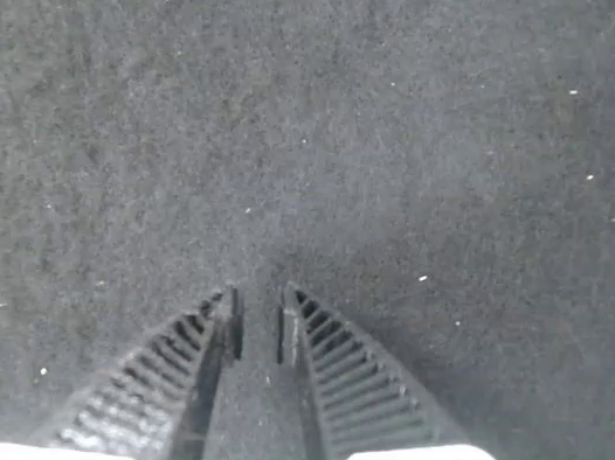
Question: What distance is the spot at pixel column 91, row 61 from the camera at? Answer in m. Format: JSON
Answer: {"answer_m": 0.149}

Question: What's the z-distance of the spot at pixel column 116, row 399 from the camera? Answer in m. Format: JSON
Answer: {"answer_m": 0.084}

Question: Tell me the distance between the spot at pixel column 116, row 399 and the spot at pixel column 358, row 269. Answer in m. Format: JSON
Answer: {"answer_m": 0.073}

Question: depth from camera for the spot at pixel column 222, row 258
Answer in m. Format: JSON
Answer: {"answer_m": 0.143}

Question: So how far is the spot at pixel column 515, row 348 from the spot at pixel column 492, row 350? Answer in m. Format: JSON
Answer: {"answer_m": 0.006}

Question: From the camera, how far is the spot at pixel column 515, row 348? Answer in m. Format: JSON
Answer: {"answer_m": 0.136}

